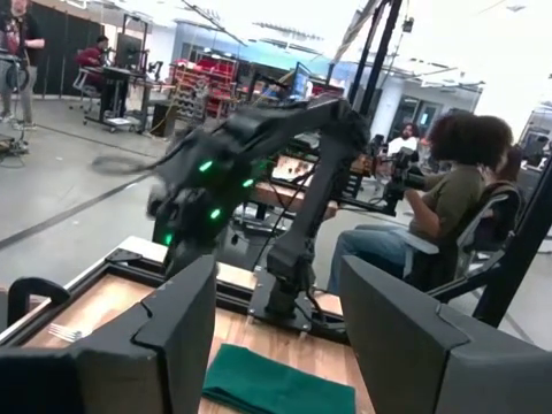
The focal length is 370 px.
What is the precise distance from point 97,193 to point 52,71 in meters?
2.791

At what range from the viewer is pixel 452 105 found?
511.1 centimetres

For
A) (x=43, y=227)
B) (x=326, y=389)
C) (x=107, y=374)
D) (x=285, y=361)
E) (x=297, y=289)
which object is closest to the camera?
(x=107, y=374)

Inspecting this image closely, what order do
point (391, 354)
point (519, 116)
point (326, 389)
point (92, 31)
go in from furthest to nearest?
point (92, 31), point (519, 116), point (326, 389), point (391, 354)

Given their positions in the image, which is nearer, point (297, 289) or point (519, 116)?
point (297, 289)

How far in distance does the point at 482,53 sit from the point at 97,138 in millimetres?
5223

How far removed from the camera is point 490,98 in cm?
489.6

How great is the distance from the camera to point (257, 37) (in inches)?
208.88

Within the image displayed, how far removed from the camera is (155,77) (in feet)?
17.923

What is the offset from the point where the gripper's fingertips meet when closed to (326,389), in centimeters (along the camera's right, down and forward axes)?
(7.5, 26.7, 47.7)

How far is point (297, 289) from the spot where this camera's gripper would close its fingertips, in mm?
635

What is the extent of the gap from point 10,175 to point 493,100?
218.88 inches

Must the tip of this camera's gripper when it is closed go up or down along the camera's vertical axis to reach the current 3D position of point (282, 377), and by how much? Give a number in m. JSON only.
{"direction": "down", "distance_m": 0.250}

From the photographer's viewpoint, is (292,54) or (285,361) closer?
(285,361)

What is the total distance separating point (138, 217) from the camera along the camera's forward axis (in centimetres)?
315.3

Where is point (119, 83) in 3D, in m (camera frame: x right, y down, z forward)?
(-2.364, -1.855, 5.430)

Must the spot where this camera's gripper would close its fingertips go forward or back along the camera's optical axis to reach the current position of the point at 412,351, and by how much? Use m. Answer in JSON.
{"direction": "back", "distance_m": 0.041}

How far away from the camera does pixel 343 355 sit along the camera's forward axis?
703mm

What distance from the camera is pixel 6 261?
2106 millimetres

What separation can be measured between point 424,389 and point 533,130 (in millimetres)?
5839

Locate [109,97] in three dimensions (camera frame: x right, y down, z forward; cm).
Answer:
(-253.9, -167.3, 550.1)

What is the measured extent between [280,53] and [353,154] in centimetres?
520.7

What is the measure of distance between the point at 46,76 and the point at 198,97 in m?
2.108

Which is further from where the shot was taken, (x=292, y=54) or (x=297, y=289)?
(x=292, y=54)

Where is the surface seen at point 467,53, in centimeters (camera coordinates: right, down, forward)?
(242.2, -195.3, 489.1)

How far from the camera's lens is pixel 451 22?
482.9 cm

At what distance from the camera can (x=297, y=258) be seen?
69.6cm
